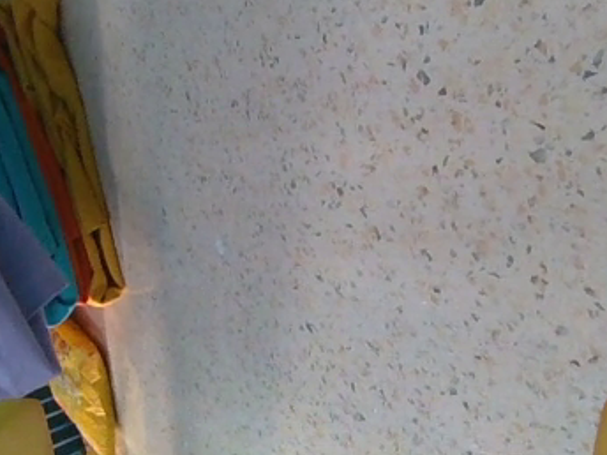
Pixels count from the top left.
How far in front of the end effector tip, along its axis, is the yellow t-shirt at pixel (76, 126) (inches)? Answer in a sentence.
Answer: Along the gripper's pointing direction, the yellow t-shirt at pixel (76, 126) lies ahead of the fingertips by 13.8 in.
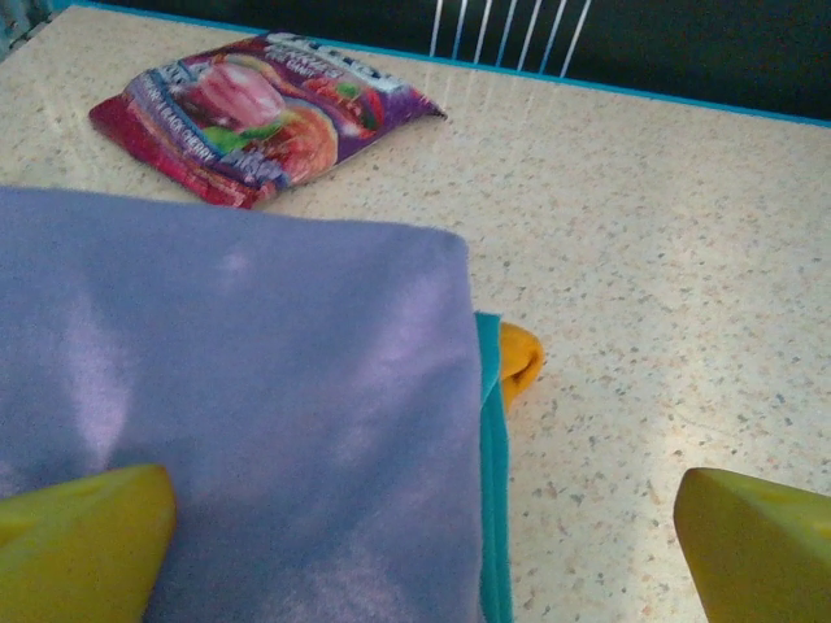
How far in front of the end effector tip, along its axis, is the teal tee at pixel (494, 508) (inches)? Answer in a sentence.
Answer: Along the gripper's pointing direction, the teal tee at pixel (494, 508) lies ahead of the fingertips by 0.8 in.
